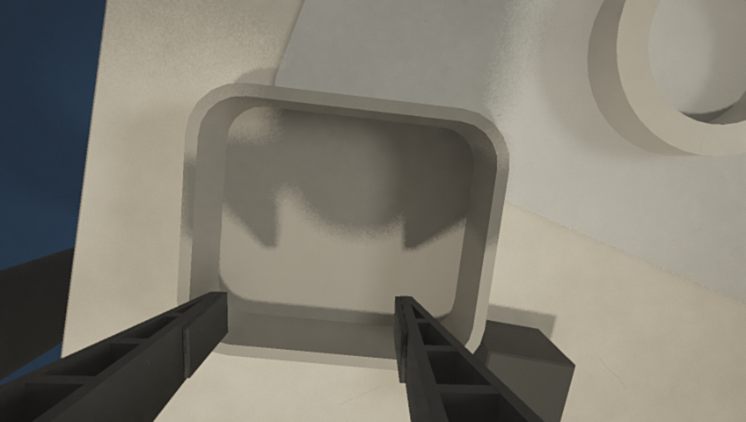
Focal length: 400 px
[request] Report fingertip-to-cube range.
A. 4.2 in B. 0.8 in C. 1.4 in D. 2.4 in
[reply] A
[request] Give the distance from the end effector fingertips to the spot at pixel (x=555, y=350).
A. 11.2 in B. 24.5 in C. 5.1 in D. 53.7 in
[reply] C
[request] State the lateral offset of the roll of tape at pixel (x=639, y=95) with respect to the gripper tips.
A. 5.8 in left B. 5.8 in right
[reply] B
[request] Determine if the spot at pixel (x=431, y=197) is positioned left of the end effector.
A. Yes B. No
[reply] B
